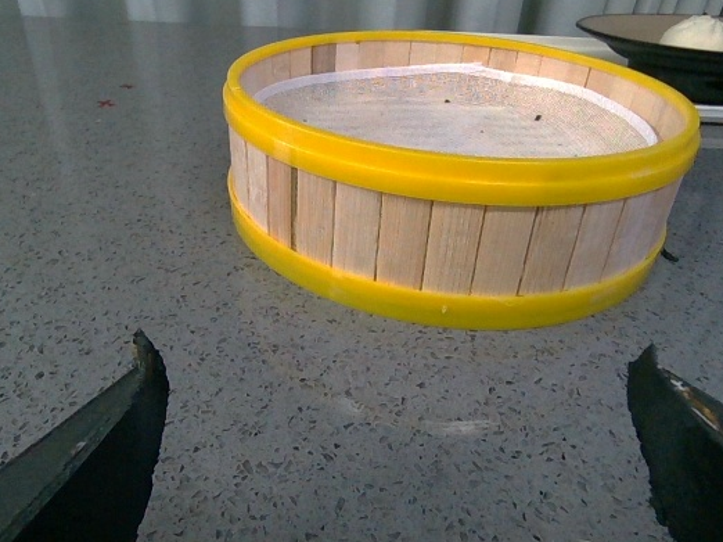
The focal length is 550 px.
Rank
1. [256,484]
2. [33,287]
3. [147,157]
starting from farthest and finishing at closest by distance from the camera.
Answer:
[147,157], [33,287], [256,484]

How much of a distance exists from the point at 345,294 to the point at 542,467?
9.3 cm

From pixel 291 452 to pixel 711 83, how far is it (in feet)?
1.602

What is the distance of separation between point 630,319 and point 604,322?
0.48 inches

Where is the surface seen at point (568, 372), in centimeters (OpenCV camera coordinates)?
(7.2, 3.5, 19.6)

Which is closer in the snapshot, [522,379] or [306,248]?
[522,379]

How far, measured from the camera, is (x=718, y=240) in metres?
0.286

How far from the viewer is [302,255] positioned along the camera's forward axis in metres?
0.219

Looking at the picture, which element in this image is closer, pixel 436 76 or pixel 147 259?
pixel 147 259

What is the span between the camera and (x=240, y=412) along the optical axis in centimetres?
17.0

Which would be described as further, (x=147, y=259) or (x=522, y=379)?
(x=147, y=259)

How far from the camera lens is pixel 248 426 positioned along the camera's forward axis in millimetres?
166

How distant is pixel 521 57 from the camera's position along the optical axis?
0.350 metres

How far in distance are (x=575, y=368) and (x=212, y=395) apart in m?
0.125

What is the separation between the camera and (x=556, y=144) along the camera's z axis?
0.315 meters

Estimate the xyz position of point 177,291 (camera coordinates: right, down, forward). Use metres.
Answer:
(-0.074, 0.008, 0.220)

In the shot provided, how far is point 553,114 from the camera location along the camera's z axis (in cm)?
33.9

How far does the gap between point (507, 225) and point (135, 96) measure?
1.161 feet

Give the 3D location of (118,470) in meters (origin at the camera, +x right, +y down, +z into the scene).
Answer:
(-0.036, 0.029, 0.080)

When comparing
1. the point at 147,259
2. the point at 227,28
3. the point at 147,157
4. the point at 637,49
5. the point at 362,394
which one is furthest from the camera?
the point at 227,28

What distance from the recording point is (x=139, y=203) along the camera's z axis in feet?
0.918

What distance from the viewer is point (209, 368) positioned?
18.5 cm

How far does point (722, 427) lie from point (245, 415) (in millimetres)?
127
